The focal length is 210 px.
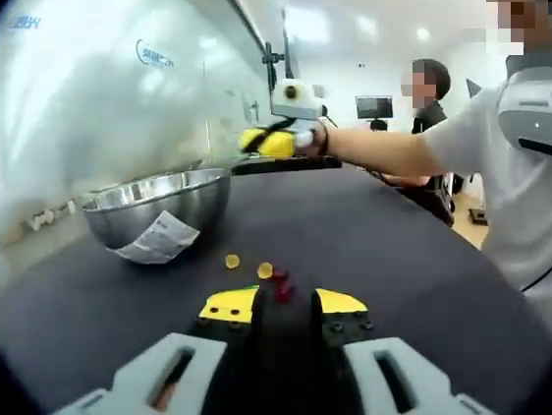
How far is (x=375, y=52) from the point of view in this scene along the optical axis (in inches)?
103.16

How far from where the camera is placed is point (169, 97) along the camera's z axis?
713mm

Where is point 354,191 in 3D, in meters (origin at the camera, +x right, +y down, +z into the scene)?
(0.178, -0.037, 0.450)

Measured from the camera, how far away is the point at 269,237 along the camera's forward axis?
0.277 m

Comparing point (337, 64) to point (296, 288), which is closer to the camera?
point (296, 288)

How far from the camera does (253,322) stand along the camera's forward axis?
0.274 ft

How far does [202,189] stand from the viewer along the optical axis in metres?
0.182

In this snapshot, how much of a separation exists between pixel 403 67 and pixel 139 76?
169.12 inches

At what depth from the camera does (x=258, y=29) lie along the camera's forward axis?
6.346 ft

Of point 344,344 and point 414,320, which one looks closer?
point 344,344

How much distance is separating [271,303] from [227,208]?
11.51 inches

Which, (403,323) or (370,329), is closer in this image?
(370,329)

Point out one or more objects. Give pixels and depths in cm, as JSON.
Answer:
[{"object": "white paper tag", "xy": [162, 238], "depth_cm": 16.6}, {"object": "dark table", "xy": [403, 269], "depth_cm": 17.0}, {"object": "shiny metal bowl", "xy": [162, 206], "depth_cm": 15.2}]

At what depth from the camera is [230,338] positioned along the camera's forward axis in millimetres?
66

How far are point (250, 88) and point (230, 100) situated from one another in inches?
29.68

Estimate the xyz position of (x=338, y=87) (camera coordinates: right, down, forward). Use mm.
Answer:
(1150, -2231, 3267)

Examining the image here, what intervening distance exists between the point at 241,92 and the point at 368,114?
7.038ft

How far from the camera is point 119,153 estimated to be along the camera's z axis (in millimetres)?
497
